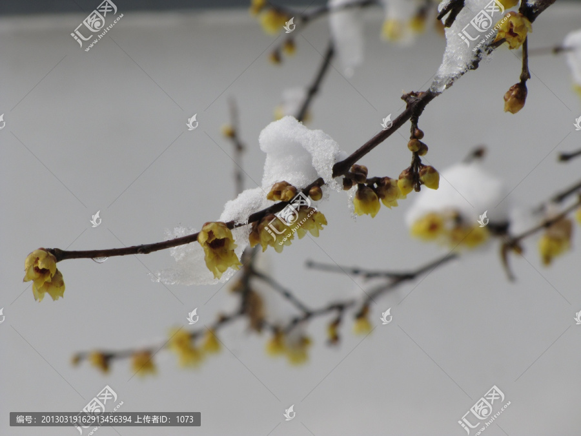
What would a ruler say the drooping yellow flower at (218, 248) is, lengthwise?
Answer: About 1.9 cm.
the drooping yellow flower at (218, 248) how wide
Answer: Looks like 1.2 cm.
